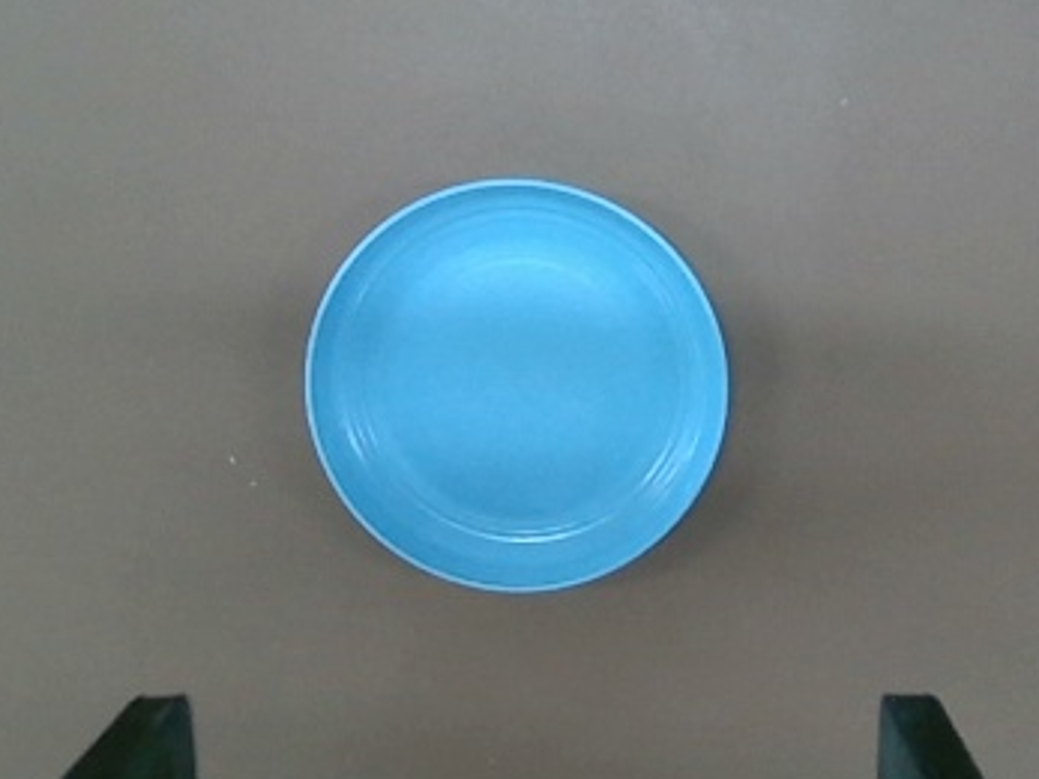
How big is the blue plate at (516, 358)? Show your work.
Real span ~ 19.7 cm
Opposite edges: (306, 386), (726, 386)
Apparent span = 726 - 306 = 420 px
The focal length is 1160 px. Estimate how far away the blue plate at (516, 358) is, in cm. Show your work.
Depth = focal length * real span / apparent span = 1160 * 19.7 / 420 = 54.4 cm
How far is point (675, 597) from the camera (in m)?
0.58
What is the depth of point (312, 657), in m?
0.59
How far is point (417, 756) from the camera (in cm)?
59.3
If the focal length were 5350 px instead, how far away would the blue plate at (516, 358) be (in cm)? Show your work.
Depth = focal length * real span / apparent span = 5350 * 19.7 / 420 = 250.9 cm
